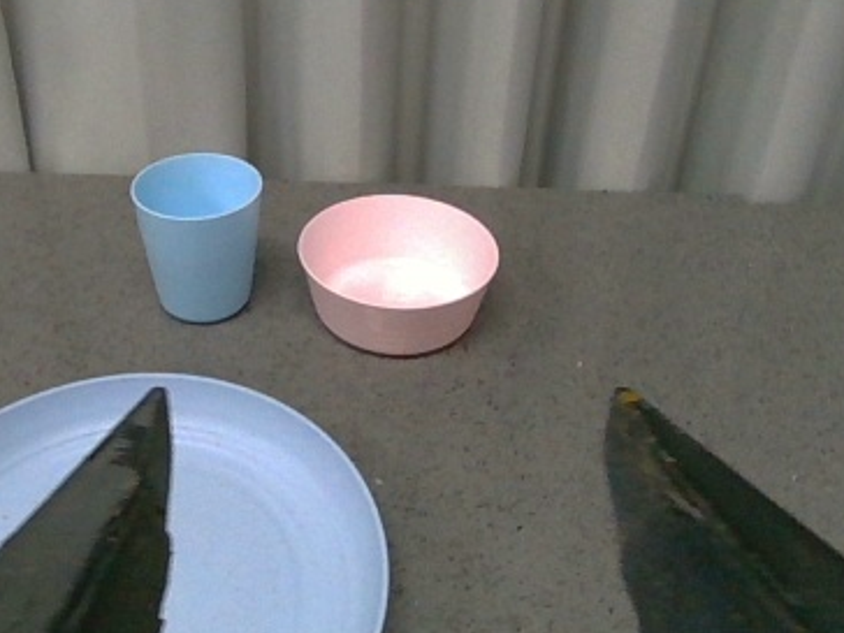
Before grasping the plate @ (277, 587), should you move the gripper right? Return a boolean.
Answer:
False
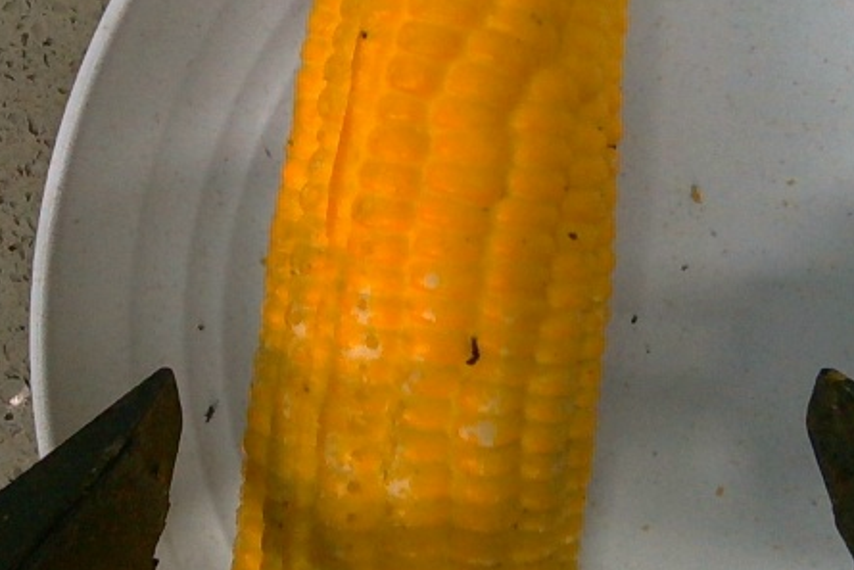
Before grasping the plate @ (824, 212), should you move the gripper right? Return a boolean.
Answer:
True
